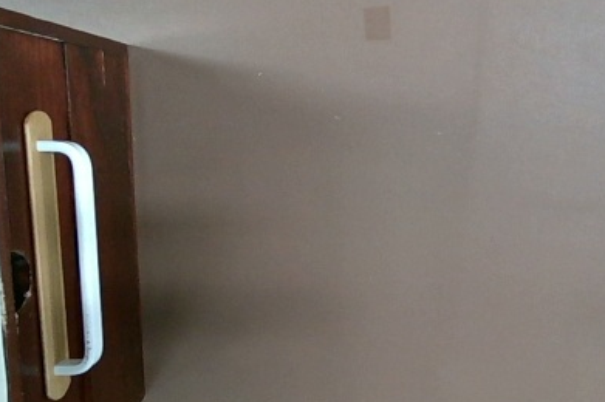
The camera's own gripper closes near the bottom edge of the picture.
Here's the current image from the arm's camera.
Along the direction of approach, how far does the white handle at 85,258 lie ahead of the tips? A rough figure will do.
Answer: 10 in
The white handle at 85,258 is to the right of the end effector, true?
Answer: No
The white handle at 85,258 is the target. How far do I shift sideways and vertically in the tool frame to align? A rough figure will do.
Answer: 8 in left and 1 in down
